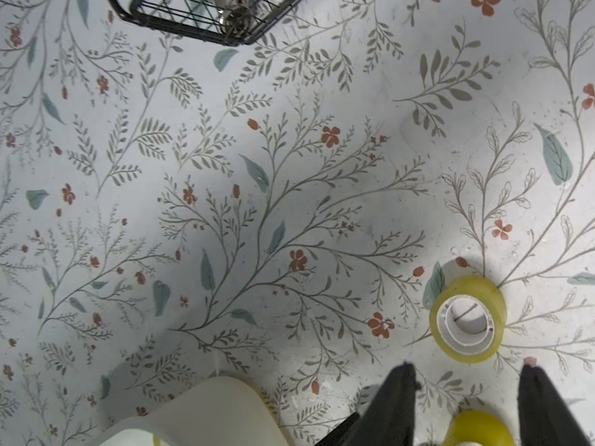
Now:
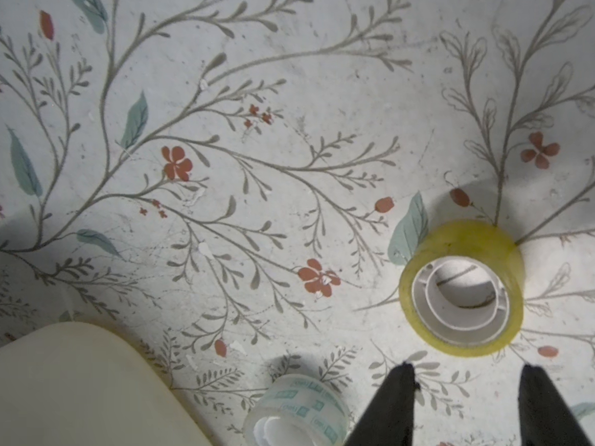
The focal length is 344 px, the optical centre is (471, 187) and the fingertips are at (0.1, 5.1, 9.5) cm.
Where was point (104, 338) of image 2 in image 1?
[241, 386]
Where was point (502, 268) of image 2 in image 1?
[488, 301]
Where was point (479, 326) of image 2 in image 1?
[480, 341]
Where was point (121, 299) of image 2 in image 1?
[253, 357]
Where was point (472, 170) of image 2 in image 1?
[466, 245]
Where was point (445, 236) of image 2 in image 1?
[454, 285]
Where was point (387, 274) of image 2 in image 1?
[423, 317]
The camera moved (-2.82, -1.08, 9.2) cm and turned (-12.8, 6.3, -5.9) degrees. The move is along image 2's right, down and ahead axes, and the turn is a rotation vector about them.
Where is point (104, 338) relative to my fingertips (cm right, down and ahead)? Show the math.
Match in image 1: (241, 386)
Lens distortion: small
With the camera's turn undone = (241, 386) rotated by (12.8, -6.3, 5.9) degrees = (191, 280)
Parallax in x = 191 - 104 = 87 px
Pixels from centre = 191 - 471 = -280 px
Depth = (focal length · move right - pixels from centre · move ahead) / parallax = (344 · (-2.82) - (-280) · 9.2) / 87 = (-970.08 - (-2576)) / 87 = 1605.92 / 87 = 18.5 cm
Right of the camera ≈ -19.8 cm
Down from the camera ≈ 7.6 cm
Offset = (right, down, depth) - fingertips = (-19.8, 7.6, 18.5) - (0.1, 5.1, 9.5) = (-19.9, 2.5, 9.0) cm
Would closing now pinch that exact spot? no
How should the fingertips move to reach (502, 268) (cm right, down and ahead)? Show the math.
Match in image 1: (488, 301)
Lens distortion: small
With the camera's turn undone = (488, 301) rotated by (12.8, -6.3, 5.9) degrees = (443, 220)
Parallax in x = 443 - 502 = -59 px
Pixels from centre = 443 - 471 = -28 px
Depth = (focal length · move right - pixels from centre · move ahead) / parallax = (344 · (-2.82) - (-28) · 9.2) / (-59) = (-970.08 - (-257.6)) / (-59) = -712.48 / (-59) = 12.1 cm
Right of the camera = (x - centre x) · depth / focal length = (502 - 471) · 12.1 / 344 = 1.1 cm
Down from the camera = (y - centre y) · depth / focal length = (268 - 187) · 12.1 / 344 = 2.8 cm
Offset = (right, down, depth) - fingertips = (1.1, 2.8, 12.1) - (0.1, 5.1, 9.5) = (1.0, -2.3, 2.6) cm
Would closing now pinch that exact spot? no
